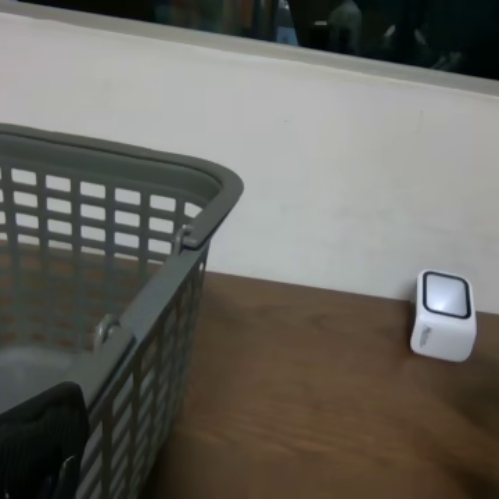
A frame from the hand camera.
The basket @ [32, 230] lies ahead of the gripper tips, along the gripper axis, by 34.0 cm.
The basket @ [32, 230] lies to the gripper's left.
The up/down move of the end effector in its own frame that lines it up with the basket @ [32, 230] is 10.8 cm down.
